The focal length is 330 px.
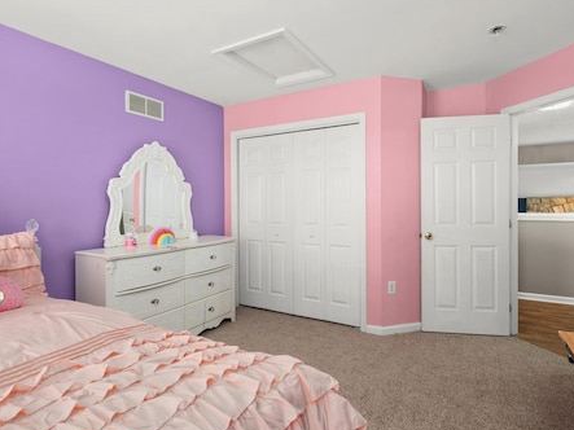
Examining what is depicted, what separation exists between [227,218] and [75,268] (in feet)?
5.95

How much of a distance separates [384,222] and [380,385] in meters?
1.46

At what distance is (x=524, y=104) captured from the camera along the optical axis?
2.88 meters

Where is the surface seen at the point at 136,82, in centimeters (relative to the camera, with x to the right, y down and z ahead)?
(-140, -124, 307)

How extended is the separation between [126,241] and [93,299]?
0.59 metres

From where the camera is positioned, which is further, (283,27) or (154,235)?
(154,235)

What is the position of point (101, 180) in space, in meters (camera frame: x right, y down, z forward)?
(-1.58, -0.30, 2.84)

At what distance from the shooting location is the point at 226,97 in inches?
148

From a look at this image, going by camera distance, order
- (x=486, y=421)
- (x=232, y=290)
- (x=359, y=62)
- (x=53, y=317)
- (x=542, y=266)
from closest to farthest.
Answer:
1. (x=53, y=317)
2. (x=486, y=421)
3. (x=359, y=62)
4. (x=232, y=290)
5. (x=542, y=266)

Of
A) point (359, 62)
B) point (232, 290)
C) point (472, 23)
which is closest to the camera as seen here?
point (472, 23)

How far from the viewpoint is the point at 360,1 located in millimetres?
1982

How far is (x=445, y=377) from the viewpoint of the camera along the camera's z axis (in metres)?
2.33

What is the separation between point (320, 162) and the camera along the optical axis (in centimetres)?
354

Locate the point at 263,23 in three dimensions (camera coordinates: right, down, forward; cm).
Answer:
(-16, -130, 222)

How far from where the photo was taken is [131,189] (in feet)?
10.0

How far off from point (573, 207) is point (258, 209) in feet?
14.1

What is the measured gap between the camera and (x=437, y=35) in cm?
239

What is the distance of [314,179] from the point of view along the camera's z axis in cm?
358

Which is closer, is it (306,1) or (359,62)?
(306,1)

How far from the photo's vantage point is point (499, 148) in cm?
300

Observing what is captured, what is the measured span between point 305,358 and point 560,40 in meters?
3.10

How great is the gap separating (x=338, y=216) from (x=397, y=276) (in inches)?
31.9

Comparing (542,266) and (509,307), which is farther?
(542,266)
